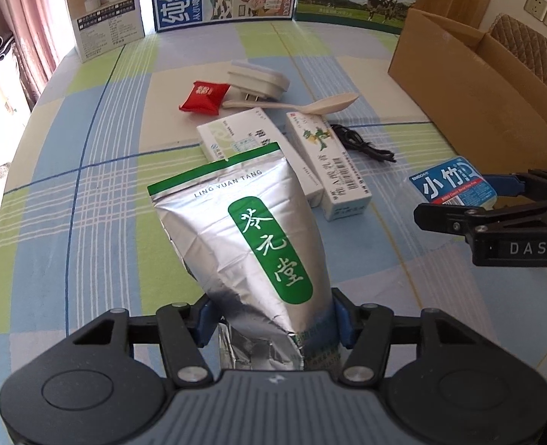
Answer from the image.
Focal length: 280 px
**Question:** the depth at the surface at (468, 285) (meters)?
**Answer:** I'd estimate 0.220 m.

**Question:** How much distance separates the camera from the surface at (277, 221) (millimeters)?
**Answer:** Depth: 132 mm.

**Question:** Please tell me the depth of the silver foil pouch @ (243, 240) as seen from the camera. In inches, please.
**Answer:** The camera is 4.9 in from the silver foil pouch @ (243, 240).

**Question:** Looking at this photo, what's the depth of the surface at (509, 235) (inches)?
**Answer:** I'd say 4.0 in.

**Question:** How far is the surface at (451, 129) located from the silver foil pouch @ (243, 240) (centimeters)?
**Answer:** I'd say 33.9 cm.

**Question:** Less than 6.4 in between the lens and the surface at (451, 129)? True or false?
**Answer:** False.

